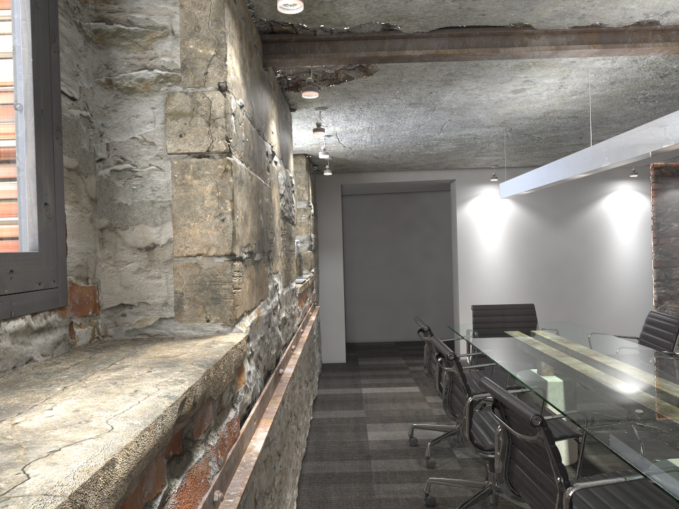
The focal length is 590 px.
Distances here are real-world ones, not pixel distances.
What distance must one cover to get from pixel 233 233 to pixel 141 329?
358 millimetres

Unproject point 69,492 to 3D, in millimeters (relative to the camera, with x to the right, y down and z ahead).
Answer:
(-268, 236, 584)

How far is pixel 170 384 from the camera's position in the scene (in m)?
1.03

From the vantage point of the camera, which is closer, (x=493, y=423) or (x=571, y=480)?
(x=571, y=480)

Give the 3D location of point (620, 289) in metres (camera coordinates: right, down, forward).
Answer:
(3.15, 0.39, 6.60)

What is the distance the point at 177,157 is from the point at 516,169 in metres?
5.62

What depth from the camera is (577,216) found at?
6599 millimetres

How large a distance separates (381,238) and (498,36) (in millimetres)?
5650

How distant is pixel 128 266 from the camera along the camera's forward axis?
1584 millimetres

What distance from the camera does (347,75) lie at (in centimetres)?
297

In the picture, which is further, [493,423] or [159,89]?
[493,423]

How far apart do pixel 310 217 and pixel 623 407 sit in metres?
3.60

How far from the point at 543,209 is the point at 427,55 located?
4.68m

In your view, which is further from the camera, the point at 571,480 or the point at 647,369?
the point at 647,369

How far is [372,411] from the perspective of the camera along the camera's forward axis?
4.63m

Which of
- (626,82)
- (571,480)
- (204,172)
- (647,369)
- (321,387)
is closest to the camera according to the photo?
(204,172)

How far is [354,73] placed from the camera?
116 inches

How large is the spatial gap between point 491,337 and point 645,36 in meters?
1.95

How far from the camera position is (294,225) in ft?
11.6

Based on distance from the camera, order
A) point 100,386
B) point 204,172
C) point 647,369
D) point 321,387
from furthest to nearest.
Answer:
point 321,387, point 647,369, point 204,172, point 100,386

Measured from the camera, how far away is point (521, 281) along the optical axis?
6614 millimetres

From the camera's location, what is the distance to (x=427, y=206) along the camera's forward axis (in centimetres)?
797

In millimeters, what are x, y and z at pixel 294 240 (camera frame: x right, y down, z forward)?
(-271, -85, 3505)
